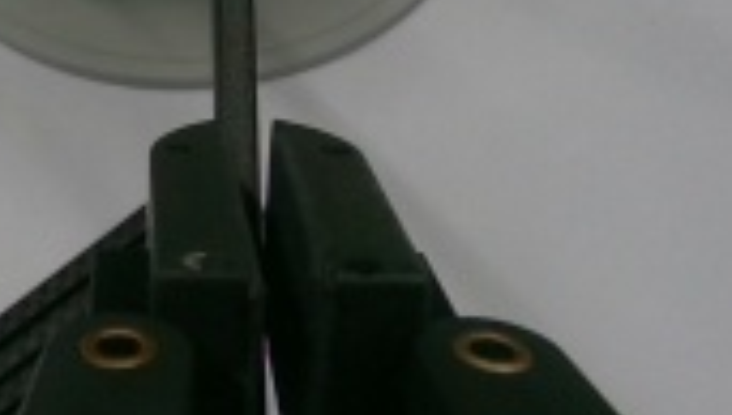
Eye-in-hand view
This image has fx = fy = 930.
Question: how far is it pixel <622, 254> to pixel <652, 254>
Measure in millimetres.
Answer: Around 6 millimetres

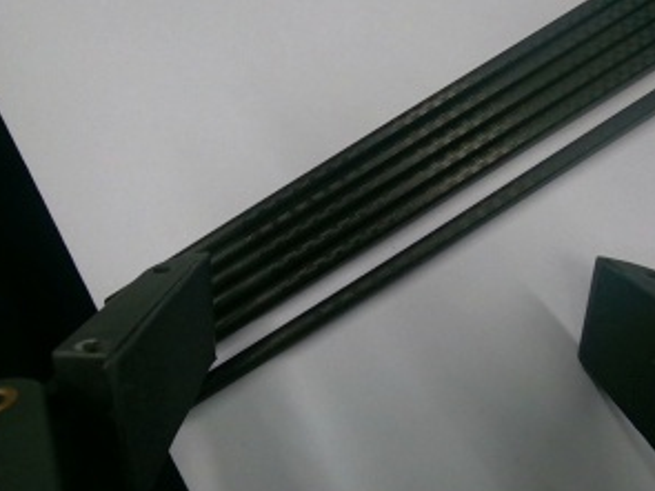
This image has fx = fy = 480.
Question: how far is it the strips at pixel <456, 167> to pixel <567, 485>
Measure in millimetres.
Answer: Around 75 millimetres

